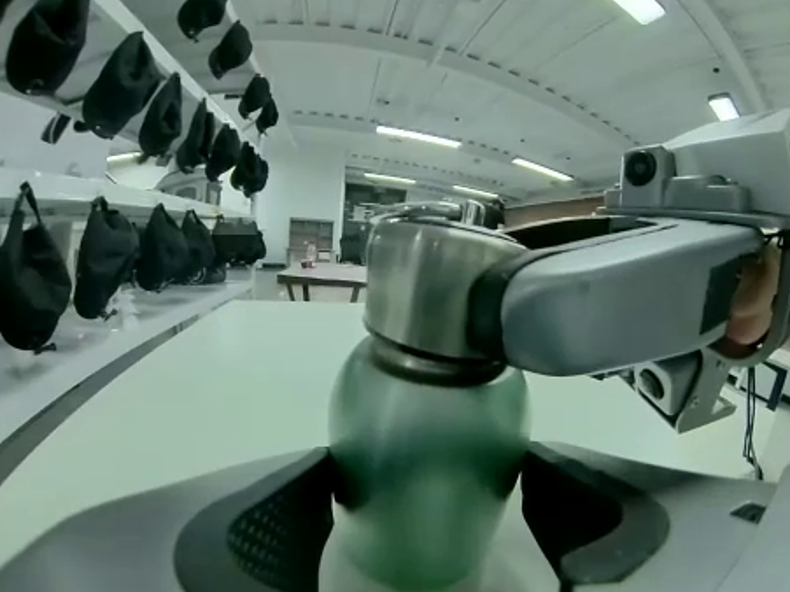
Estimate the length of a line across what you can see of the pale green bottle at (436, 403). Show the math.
Actual size ≈ 7.0 cm
Opposite edges: (331, 403), (528, 403)
Apparent size = 528 - 331 = 197 px
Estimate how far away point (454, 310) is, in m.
0.070
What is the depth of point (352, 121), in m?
3.480
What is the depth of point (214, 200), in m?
1.240
